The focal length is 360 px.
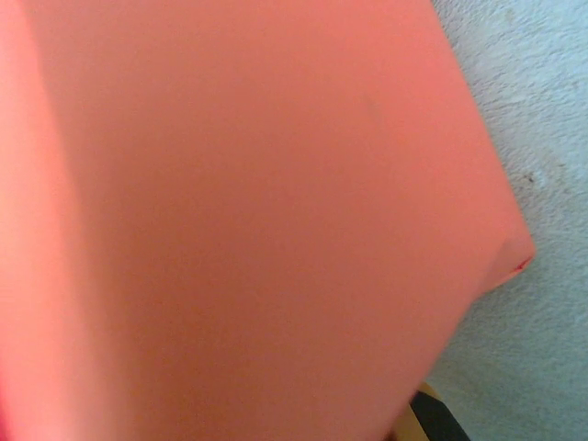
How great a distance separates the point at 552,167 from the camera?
60mm

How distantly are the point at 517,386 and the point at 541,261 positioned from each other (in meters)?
0.026

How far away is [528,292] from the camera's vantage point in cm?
6.6

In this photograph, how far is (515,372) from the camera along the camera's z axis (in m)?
0.070

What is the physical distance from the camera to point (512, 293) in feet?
0.223

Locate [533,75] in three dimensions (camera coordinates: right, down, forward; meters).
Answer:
(0.040, -0.024, 0.060)

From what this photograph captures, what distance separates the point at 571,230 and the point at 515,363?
0.092 ft

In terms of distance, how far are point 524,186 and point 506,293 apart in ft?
0.068

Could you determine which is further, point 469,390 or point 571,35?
point 469,390

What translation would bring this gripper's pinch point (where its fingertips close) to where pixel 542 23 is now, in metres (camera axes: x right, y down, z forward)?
(0.039, -0.065, -0.036)

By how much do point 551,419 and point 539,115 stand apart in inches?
2.19

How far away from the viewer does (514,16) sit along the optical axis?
6.0 centimetres

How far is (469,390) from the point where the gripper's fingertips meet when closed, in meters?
0.041

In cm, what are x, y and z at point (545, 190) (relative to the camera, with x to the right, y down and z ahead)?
(4.3, -0.5, 6.1)

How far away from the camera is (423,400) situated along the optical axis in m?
0.062

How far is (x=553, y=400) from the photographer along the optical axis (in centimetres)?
6.6

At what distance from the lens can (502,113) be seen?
6.4 centimetres

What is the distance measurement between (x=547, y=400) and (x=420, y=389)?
25mm

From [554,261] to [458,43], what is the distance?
0.043 metres

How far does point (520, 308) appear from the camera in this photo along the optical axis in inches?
2.65

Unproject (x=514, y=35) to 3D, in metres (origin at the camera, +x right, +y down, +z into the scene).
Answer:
(0.037, -0.031, 0.060)
